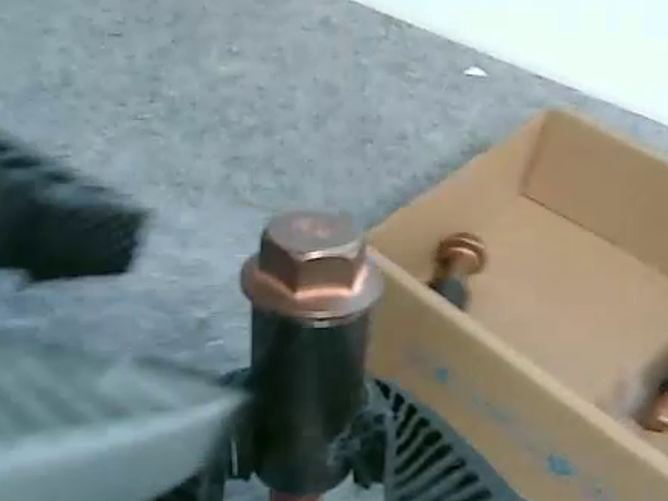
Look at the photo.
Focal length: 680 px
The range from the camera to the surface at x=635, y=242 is 31.9 centimetres.
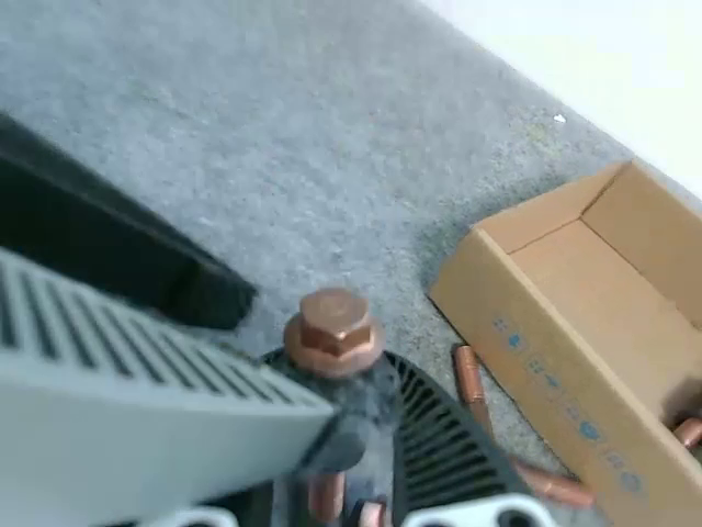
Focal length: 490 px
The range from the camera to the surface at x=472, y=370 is 22.5 centimetres.
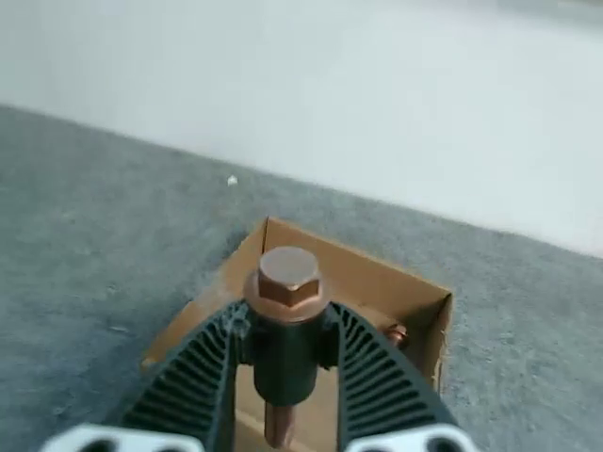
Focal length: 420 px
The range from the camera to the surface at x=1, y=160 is 43.1 centimetres.
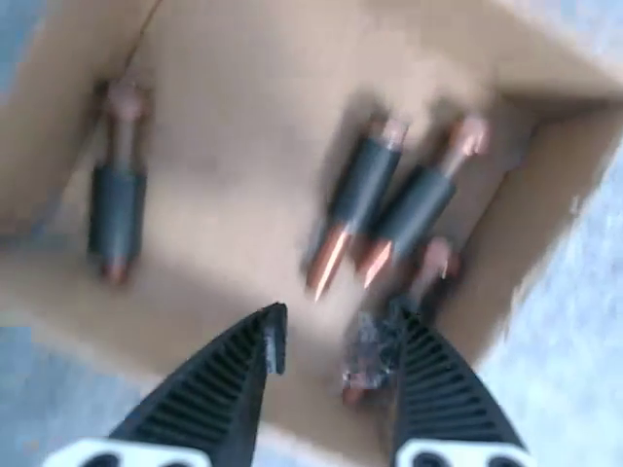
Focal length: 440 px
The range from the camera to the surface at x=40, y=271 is 15.2 centimetres.
